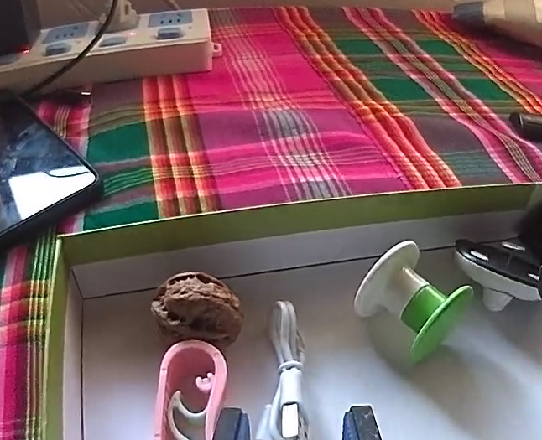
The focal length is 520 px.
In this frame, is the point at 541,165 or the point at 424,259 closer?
the point at 424,259

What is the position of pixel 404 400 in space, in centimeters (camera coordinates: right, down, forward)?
(4.7, 6.3, 17.0)

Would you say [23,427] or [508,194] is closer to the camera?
[23,427]

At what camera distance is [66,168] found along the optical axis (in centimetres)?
25.5

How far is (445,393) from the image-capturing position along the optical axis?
0.171 meters

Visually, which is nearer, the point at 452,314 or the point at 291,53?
the point at 452,314

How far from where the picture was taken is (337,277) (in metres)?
0.211

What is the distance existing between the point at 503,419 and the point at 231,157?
7.33 inches

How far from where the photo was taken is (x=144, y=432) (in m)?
0.158

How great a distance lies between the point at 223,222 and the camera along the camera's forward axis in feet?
0.630

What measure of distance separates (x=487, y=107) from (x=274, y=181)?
0.189m

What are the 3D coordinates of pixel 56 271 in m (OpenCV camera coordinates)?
(-0.074, 0.016, 0.167)

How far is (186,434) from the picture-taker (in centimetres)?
14.7

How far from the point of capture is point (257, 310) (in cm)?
19.8

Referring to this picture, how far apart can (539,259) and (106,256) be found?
185 mm

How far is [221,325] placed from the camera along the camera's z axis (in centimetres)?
17.0

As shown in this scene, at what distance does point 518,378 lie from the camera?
0.176m

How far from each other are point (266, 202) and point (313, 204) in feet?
0.176

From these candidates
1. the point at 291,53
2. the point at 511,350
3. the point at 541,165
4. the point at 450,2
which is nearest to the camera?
the point at 511,350

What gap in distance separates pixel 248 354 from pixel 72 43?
28.2cm

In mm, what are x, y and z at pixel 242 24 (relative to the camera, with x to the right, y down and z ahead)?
(-26, -175, 439)

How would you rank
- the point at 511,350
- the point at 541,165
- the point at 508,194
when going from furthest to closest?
the point at 541,165
the point at 508,194
the point at 511,350

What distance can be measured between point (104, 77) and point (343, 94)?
16.7 centimetres
